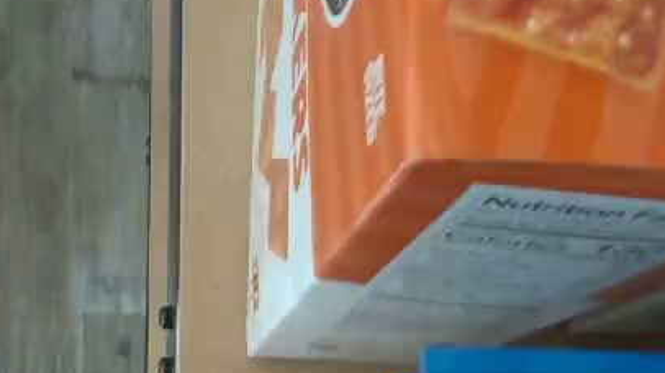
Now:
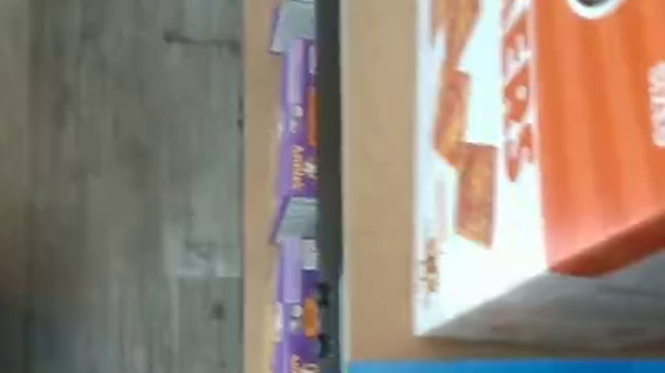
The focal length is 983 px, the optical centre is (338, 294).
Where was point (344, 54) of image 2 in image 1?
[184, 78]
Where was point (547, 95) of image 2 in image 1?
[314, 105]
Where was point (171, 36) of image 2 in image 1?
[80, 75]
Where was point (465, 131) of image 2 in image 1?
[273, 148]
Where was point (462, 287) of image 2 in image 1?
[272, 303]
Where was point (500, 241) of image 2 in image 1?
[291, 253]
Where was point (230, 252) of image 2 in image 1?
[136, 288]
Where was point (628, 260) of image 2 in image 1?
[378, 263]
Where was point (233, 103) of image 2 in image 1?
[142, 141]
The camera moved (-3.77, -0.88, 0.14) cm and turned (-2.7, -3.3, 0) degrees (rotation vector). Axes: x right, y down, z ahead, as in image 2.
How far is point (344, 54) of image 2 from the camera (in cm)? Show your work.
Match in image 1: (184, 78)
Lens distortion: small
With the camera's turn undone = (184, 78) rotated by (2.7, 3.3, 0) degrees = (240, 31)
Disparity in x = 240 − 344 = -104 px
Pixels from centre = 240 − 338 = -98 px
Depth = (focal length × move right − pixels from centre × move ahead) ÷ disparity = (983 × (-3.77) − (-98) × 0.14) ÷ (-104) = (-3705.91 − (-13.72)) ÷ (-104) = -3692.19 ÷ (-104) = 35.5 cm
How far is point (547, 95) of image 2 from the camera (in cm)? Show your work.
Match in image 1: (314, 105)
Lens distortion: small
With the camera's turn undone = (314, 105) rotated by (2.7, 3.3, 0) degrees = (371, 56)
Disparity in x = 371 − 547 = -176 px
Pixels from centre = 371 − 338 = 33 px
Depth = (focal length × move right − pixels from centre × move ahead) ÷ disparity = (983 × (-3.77) − 33 × 0.14) ÷ (-176) = (-3705.91 − 4.62) ÷ (-176) = -3710.53 ÷ (-176) = 21.1 cm
